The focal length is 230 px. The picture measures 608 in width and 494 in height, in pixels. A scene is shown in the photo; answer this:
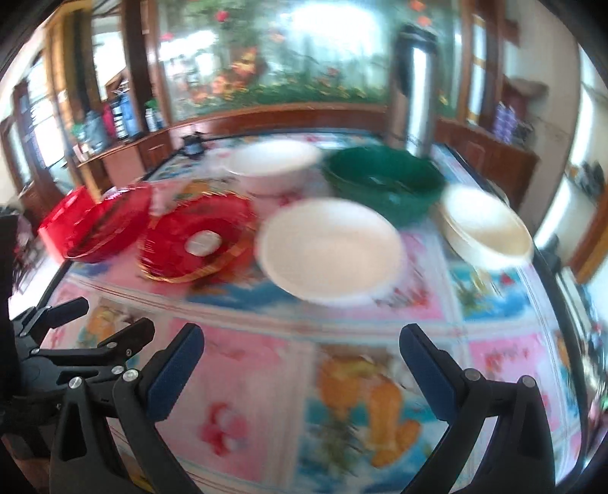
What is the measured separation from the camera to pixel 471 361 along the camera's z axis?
0.161 metres

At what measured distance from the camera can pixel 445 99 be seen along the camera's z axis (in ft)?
2.957

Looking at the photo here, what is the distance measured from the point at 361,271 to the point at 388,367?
106 millimetres

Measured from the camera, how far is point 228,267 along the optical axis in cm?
26.1

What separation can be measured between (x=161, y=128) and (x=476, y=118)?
6.555 feet

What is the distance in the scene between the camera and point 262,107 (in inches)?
42.31

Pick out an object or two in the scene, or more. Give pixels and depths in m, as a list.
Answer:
- green bowl (384, 182): 0.362 m
- steel flask (414, 95): 0.330 m
- white bowl (331, 247): 0.271 m

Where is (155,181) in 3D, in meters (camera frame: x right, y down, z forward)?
(-0.357, -0.184, 0.468)

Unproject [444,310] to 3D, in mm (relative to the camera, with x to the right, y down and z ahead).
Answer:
(146, 55, 204)

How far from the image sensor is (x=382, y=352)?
0.183 m

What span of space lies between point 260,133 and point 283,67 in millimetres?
744

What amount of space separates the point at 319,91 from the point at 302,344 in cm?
127.4

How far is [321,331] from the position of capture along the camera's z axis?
0.665 ft

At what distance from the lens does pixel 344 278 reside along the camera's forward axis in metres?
0.241

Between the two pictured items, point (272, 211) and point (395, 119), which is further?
point (395, 119)

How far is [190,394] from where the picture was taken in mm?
160

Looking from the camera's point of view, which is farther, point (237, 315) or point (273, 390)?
point (237, 315)

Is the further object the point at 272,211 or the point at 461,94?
the point at 461,94
